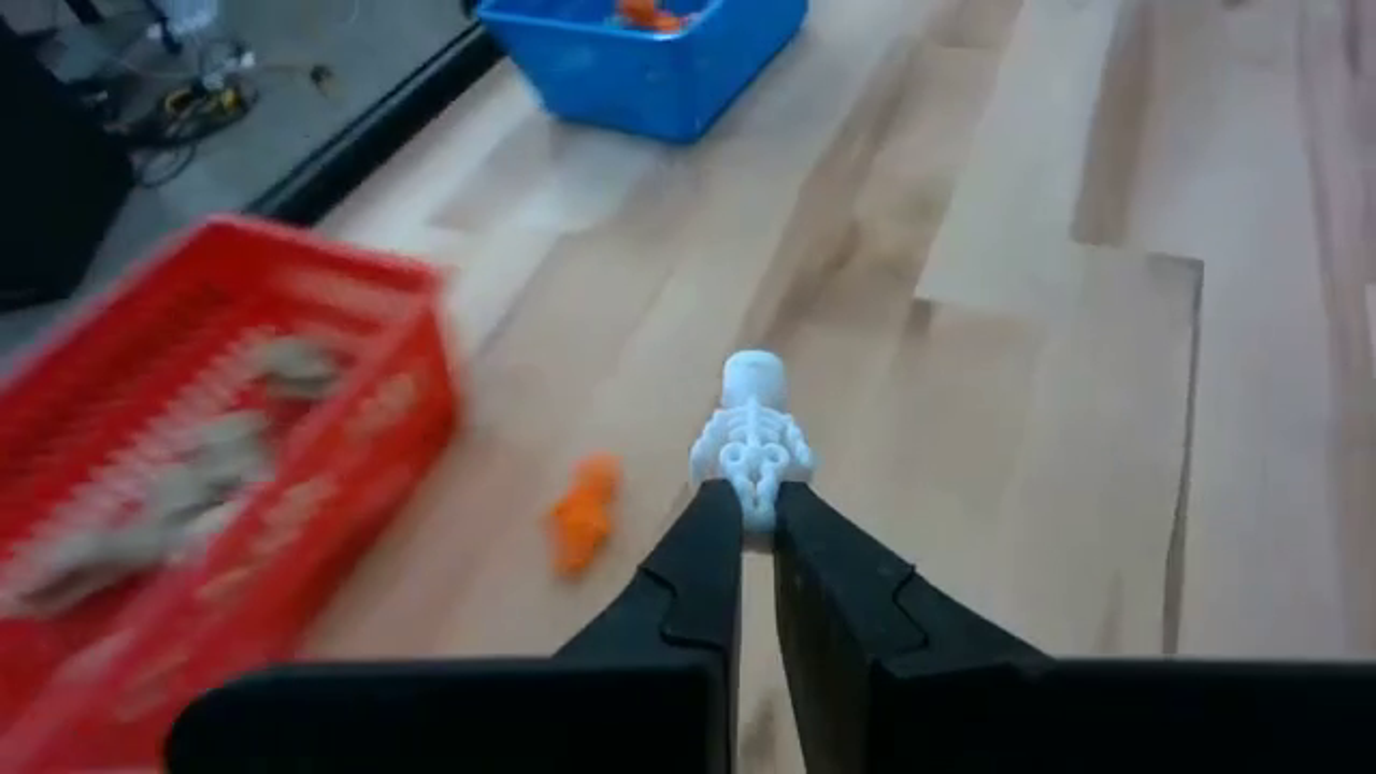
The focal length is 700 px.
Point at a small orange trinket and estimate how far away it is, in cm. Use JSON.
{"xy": [581, 517], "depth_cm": 19.6}
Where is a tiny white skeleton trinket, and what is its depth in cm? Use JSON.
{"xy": [749, 439], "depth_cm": 10.6}
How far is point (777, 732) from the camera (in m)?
0.165
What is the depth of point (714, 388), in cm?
23.2
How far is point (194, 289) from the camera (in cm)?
23.7
